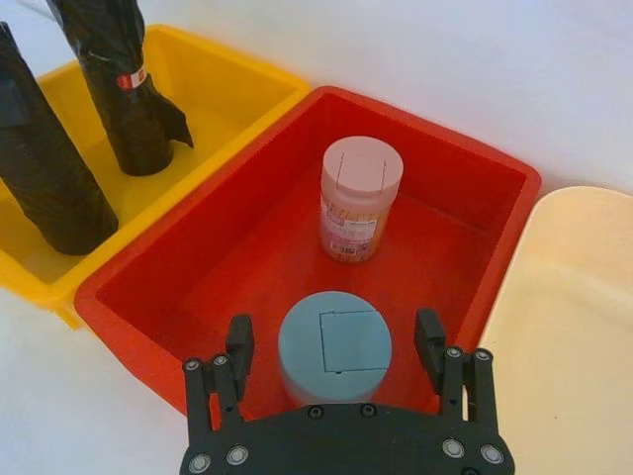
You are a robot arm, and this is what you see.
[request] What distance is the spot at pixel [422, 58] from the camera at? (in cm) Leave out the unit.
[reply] 26.9
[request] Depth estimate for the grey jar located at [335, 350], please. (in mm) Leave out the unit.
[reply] 164
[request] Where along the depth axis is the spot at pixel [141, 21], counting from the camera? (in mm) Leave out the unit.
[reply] 251
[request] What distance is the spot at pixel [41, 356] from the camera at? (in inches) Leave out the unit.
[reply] 9.6
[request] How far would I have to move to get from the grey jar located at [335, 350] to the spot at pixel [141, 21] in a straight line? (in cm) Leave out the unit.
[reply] 24.0
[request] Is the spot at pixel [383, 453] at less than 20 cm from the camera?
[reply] yes
